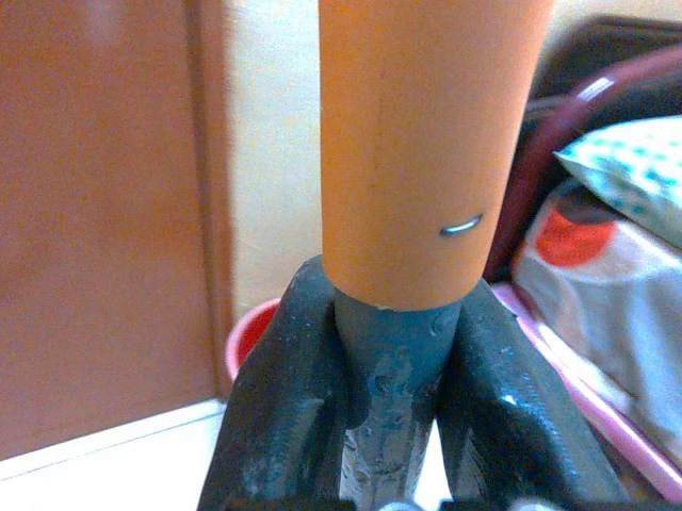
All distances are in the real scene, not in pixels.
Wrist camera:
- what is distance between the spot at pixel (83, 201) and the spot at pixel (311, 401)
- about 575 millimetres
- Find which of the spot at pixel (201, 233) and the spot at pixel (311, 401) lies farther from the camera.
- the spot at pixel (201, 233)
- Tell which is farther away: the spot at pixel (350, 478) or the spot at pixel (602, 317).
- the spot at pixel (602, 317)
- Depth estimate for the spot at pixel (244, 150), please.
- about 581 millimetres
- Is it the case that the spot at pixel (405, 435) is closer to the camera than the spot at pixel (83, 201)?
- yes
